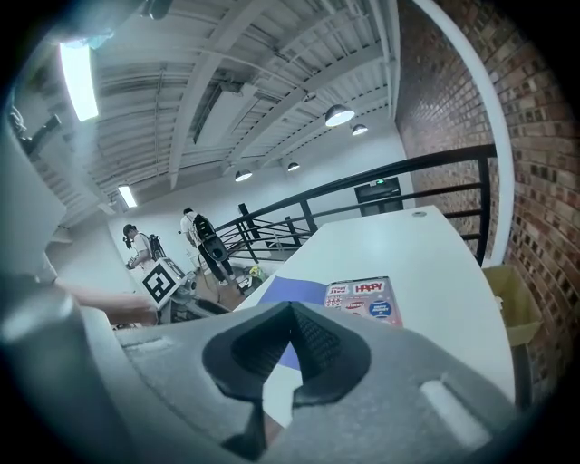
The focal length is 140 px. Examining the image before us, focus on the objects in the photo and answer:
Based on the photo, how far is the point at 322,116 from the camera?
3.458 metres

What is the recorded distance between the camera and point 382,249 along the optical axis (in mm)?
384

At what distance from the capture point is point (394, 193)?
473.8 centimetres

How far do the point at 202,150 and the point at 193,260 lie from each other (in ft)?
10.415

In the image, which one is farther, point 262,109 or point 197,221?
point 262,109

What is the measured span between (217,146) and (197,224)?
99.07 inches

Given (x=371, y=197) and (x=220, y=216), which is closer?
(x=220, y=216)

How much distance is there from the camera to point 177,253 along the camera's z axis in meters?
3.441

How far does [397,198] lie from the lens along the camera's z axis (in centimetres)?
78.9

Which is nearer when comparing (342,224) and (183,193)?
(342,224)

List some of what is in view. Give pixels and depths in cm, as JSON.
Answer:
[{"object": "notebook", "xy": [362, 298], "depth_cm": 25.6}]

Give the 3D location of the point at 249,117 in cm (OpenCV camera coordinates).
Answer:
(-94.9, -261.0, 243.4)

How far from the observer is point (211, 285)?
248.9 cm

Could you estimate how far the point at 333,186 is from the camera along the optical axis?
0.998 metres

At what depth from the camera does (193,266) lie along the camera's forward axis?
12.332 feet

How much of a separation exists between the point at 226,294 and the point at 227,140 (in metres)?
3.638

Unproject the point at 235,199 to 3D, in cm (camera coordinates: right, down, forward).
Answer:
(-211.9, -129.1, 479.1)

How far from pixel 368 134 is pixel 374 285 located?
6044 millimetres
